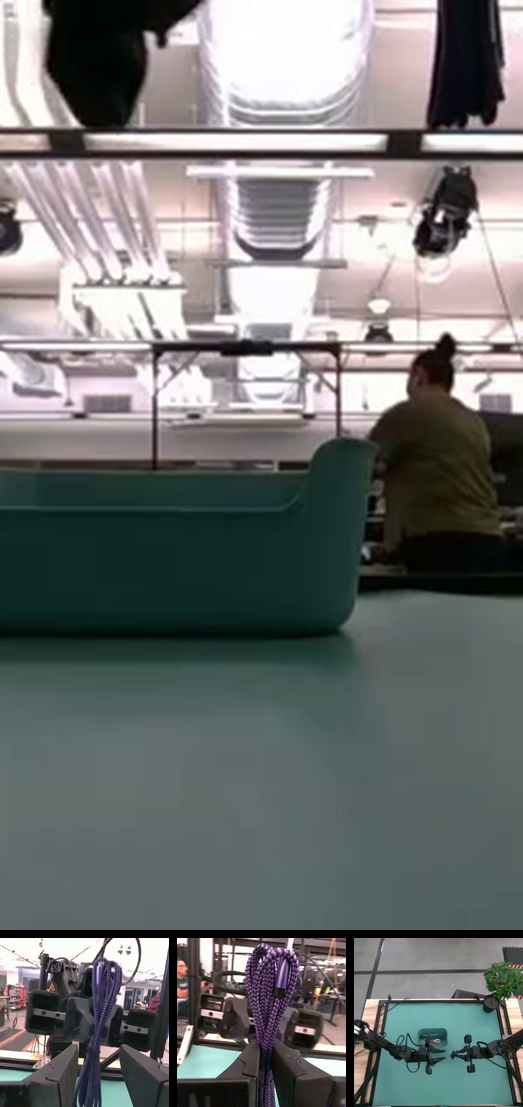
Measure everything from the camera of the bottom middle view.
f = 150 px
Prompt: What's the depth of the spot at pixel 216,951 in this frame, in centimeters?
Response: The spot at pixel 216,951 is at a depth of 334.3 cm.

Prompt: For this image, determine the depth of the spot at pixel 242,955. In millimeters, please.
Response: The spot at pixel 242,955 is at a depth of 3517 mm.

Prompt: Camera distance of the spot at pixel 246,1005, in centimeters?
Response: In this image, the depth of the spot at pixel 246,1005 is roughly 20.4 cm.

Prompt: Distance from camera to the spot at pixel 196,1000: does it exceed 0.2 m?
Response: Yep

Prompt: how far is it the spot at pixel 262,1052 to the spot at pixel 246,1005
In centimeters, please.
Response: As the crow flies, the spot at pixel 262,1052 to the spot at pixel 246,1005 is 12.0 cm.

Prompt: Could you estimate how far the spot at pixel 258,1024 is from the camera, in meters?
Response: The spot at pixel 258,1024 sits 0.095 m from the camera.

